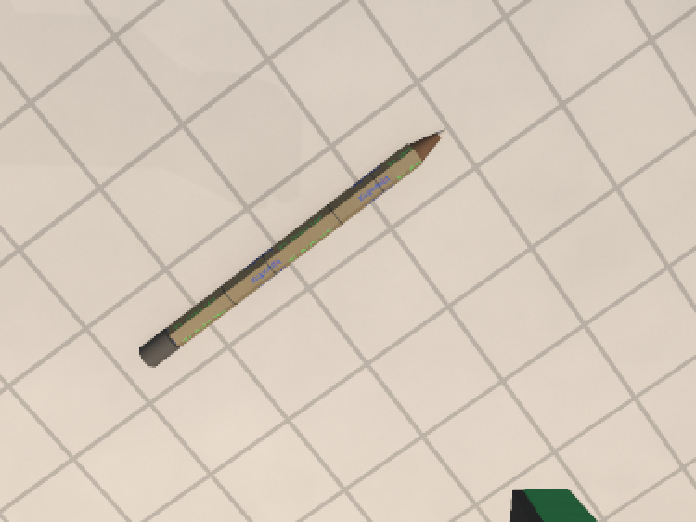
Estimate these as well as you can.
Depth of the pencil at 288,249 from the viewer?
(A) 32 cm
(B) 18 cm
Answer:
A
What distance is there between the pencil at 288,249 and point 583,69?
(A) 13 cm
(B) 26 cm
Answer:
A
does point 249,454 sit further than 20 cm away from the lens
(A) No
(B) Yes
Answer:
B
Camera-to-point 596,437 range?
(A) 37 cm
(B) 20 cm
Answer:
A
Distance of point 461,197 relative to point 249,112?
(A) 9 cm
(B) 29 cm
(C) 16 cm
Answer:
A
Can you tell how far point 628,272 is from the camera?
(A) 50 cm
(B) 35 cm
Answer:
B
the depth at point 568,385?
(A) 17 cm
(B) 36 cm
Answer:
B
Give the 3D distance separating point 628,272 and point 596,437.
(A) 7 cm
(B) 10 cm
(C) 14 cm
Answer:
A
